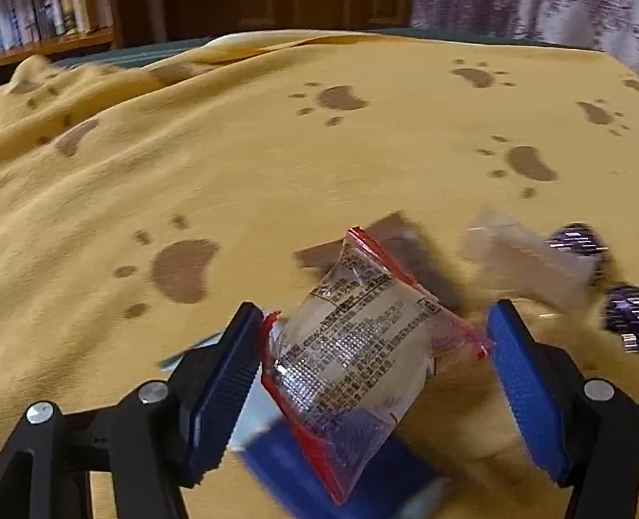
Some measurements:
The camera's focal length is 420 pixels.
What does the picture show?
A gripper with blue pads is positioned around a clear, red-edged packet with a printed label, above a yellow paw-print cloth with other small items on it.
Please verify whether the lens is less than 0.17 m from the spot at (332, 175). Write 1 for yes and 0 for no.
0
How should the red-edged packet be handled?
Grip gently, without crushing it.
For the dark brown wrapper at (414, 253) and the spot at (526, 26), whose distance to the camera is larger?
The spot at (526, 26)
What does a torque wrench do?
It tightens a fastener to a set torque.
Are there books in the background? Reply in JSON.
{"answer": "yes"}
Depth to the yellow paw-print cloth at (313, 159), please. A rough figure will do.
~0.29 m
